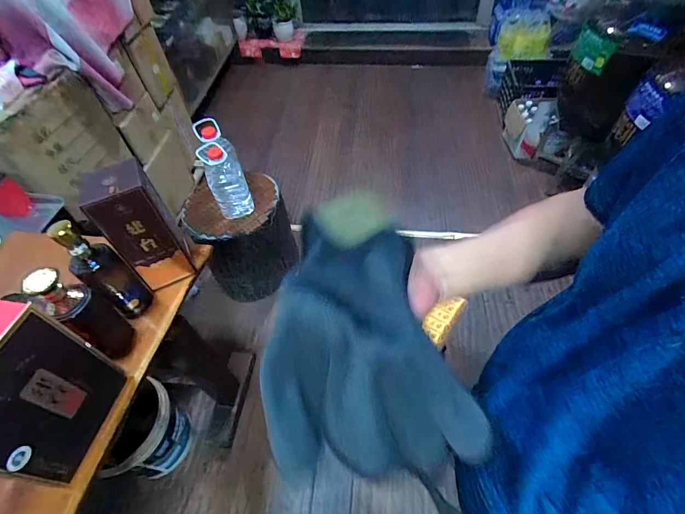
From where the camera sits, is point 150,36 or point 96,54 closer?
point 96,54

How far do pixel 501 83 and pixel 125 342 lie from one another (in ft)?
8.75

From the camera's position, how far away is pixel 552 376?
29.5 centimetres

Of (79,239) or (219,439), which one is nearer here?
(79,239)

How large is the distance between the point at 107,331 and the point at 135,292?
0.10 meters

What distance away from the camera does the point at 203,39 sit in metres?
2.40

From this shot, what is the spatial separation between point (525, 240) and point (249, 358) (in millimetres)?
1265

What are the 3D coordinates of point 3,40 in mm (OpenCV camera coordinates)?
(-1133, -725, 1194)

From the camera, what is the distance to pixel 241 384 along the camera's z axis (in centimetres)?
138.9

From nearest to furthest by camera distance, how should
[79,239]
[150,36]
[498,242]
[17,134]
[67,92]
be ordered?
[498,242], [79,239], [17,134], [67,92], [150,36]

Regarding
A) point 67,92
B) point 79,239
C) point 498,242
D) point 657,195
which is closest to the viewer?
point 657,195

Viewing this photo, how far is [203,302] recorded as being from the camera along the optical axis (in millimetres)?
1573

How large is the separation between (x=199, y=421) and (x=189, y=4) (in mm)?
2255

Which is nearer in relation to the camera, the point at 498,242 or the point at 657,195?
the point at 657,195

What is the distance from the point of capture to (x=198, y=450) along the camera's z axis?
4.132 ft

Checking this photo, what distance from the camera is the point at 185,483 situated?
121.1cm

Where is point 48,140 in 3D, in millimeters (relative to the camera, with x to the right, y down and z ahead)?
(-982, -391, 1196)

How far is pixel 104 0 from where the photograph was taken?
1294mm

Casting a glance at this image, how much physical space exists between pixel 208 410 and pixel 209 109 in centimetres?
170.6

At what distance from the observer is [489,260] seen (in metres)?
0.38

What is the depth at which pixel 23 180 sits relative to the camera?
3.938 feet

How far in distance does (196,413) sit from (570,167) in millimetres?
2064

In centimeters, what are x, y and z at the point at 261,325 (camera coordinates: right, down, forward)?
(-35.8, 30.5, 158.5)
